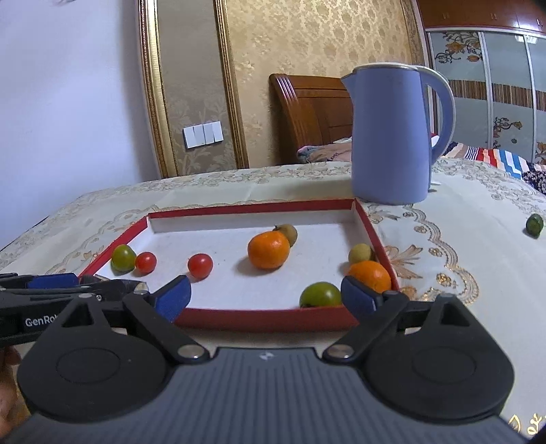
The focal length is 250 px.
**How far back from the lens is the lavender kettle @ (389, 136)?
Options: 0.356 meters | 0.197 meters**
0.356 meters

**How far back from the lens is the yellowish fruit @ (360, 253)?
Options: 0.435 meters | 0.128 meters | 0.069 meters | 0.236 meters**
0.236 meters

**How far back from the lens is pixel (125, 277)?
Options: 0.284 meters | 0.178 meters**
0.284 meters

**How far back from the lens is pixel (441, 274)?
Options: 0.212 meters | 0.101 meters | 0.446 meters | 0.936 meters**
0.212 meters

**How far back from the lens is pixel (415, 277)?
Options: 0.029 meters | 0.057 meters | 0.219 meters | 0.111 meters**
0.219 meters

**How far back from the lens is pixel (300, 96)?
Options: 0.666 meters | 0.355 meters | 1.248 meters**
1.248 meters

